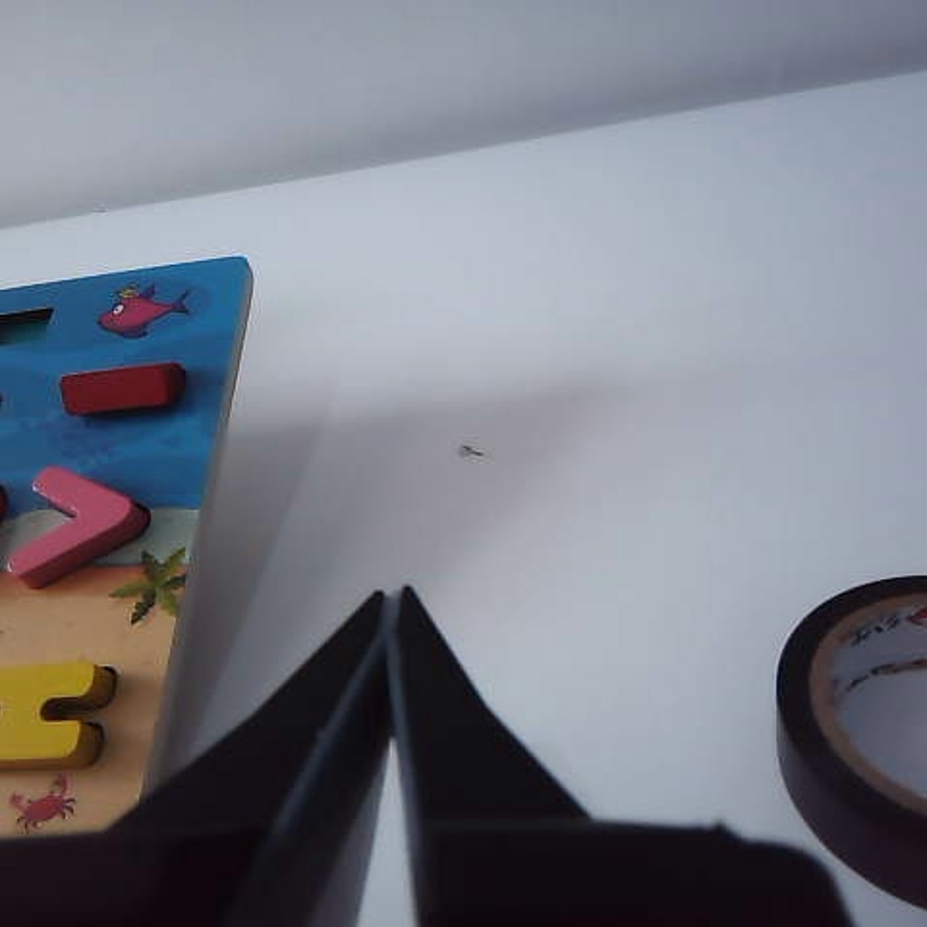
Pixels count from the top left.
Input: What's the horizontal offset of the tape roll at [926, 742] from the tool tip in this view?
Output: 10.3 cm right.
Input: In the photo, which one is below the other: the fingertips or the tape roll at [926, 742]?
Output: The tape roll at [926, 742].
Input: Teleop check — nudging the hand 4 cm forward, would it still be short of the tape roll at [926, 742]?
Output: No.
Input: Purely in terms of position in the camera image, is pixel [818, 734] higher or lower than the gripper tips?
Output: Lower.
